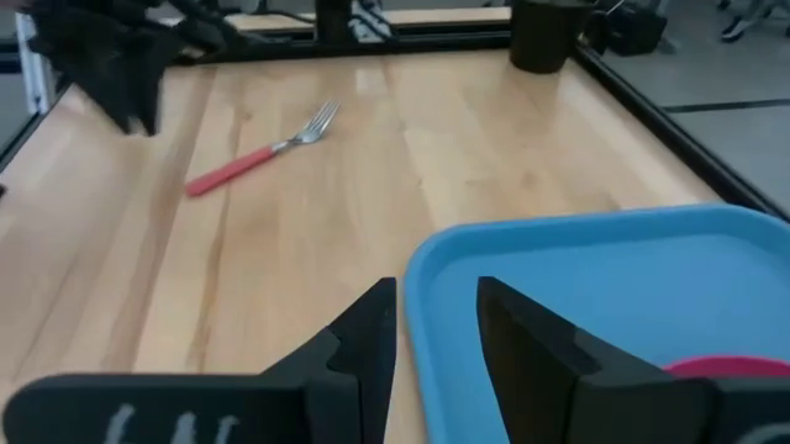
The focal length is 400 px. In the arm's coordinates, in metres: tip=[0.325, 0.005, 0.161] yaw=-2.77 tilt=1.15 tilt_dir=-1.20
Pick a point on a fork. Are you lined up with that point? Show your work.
Fork: at (262, 157)
Going straight down, the gripper lands: below the picture
Gap right in the picture ~ -0.148 m
Gap up in the picture ~ 0.278 m
Picture right, in the arm's axes = (cos(yaw), sin(yaw)) = (cos(-2.77), sin(-2.77)) = (-0.932, -0.363)
Picture up, in the arm's axes = (-sin(yaw), cos(yaw)) = (0.363, -0.932)
Move = gap right * picture right + gap up * picture up = -0.148 * (-0.932, -0.363) + 0.278 * (0.363, -0.932) = (0.239, -0.205) m
Target = tip + move = (0.325, 0.005) + (0.239, -0.205) = (0.564, -0.200) m
Length of the move = sqrt(0.239**2 + (-0.205)**2) = 0.315 m
Lined up (within 0.02 m)? 0.315 >= 0.02, so no
